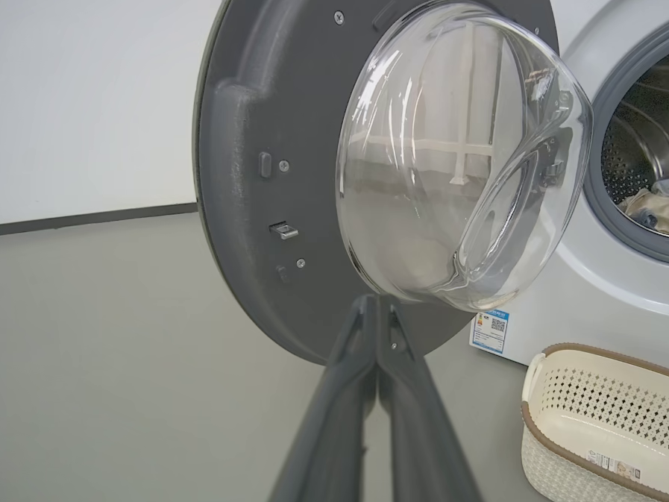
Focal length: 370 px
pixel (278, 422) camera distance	65.3 cm
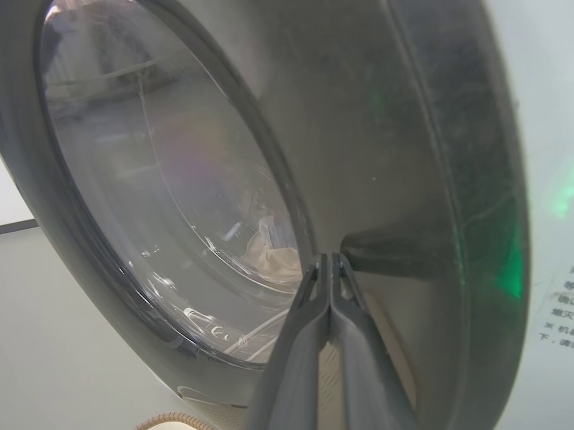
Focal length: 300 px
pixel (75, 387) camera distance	64.3 cm
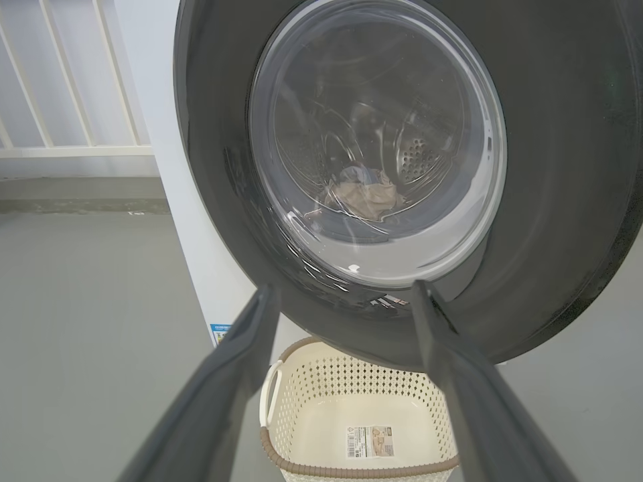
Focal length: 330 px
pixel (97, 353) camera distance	72.7 cm
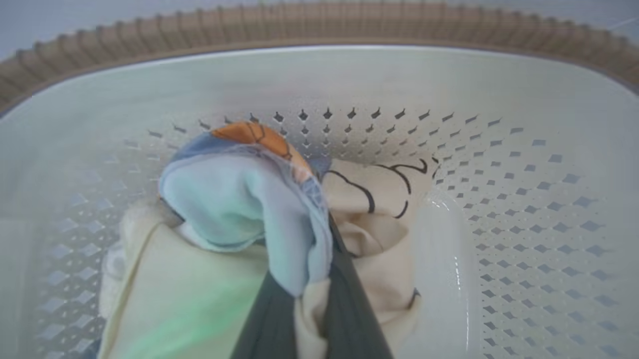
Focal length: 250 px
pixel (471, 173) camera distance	14.4 cm
